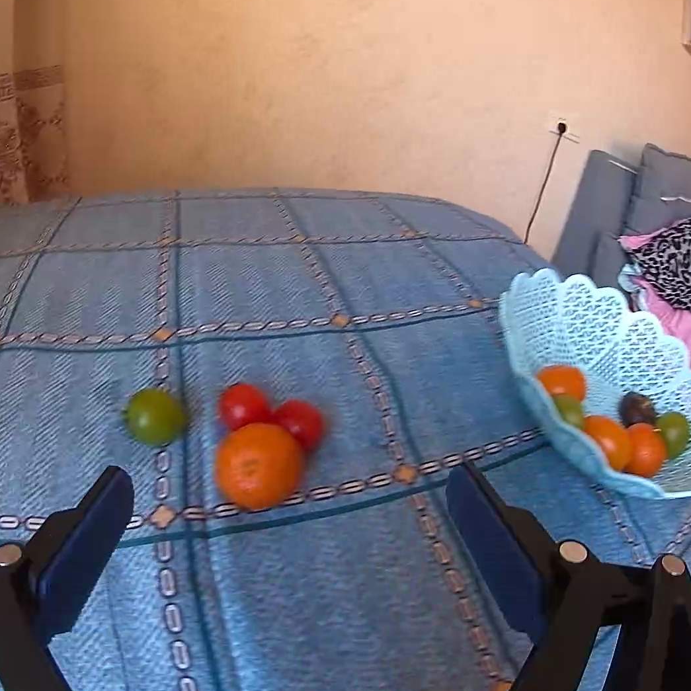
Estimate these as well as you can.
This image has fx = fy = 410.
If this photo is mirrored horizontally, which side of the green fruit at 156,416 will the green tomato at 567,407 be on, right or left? Left.
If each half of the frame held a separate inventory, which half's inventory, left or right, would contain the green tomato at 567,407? Right.
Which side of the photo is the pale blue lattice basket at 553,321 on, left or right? Right.
